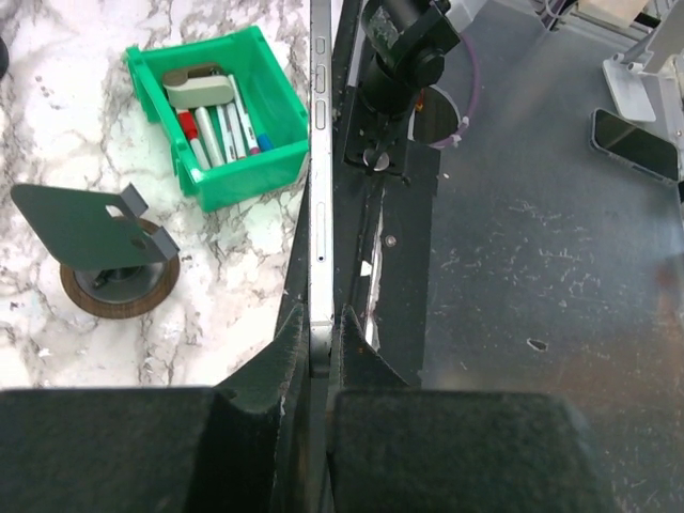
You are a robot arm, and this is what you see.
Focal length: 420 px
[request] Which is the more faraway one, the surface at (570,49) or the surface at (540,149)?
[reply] the surface at (570,49)
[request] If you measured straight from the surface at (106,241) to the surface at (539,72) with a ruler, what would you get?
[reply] 61.3cm
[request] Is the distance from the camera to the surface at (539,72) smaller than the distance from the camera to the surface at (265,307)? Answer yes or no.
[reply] no
